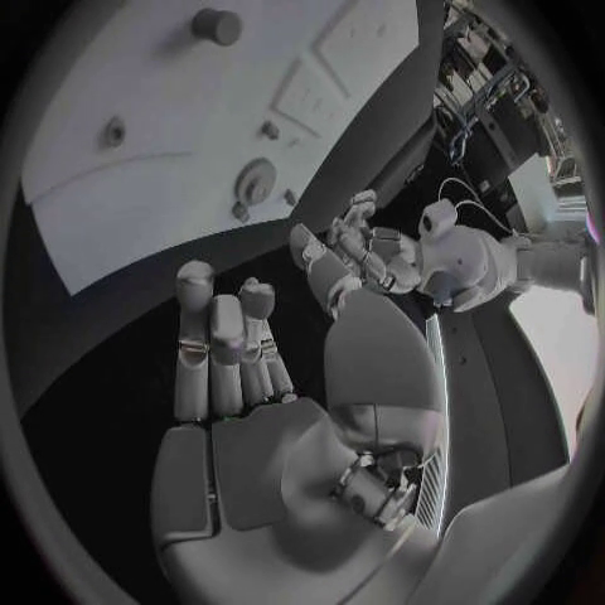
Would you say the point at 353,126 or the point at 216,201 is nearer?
the point at 216,201

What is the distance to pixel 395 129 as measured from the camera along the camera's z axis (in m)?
0.333

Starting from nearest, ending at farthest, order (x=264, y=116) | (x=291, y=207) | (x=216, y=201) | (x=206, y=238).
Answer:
(x=264, y=116) < (x=216, y=201) < (x=206, y=238) < (x=291, y=207)

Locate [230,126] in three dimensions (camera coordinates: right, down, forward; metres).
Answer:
(-0.063, -0.134, 0.122)

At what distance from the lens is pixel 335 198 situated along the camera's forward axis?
526 mm

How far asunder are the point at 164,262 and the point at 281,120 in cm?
21.5

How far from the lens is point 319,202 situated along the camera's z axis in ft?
1.499

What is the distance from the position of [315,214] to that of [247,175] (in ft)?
1.242

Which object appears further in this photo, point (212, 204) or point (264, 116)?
point (212, 204)

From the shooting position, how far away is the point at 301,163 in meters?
0.248

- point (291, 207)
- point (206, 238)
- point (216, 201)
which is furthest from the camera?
point (291, 207)

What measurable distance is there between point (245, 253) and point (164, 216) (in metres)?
0.248

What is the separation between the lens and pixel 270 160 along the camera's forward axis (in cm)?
19.8

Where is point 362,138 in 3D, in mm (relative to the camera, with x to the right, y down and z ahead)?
(146, -294, 296)

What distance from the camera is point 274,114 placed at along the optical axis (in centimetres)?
13.9

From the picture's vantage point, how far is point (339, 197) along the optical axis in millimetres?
542

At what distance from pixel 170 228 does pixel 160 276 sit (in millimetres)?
85

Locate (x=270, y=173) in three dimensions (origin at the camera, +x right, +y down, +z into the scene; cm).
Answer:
(-3.5, -13.8, 20.1)

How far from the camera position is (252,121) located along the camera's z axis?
0.435 ft

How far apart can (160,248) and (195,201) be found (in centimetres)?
6.7

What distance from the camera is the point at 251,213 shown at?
0.883 feet

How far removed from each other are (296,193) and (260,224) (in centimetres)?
9.1

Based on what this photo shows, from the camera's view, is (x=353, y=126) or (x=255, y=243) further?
(x=255, y=243)
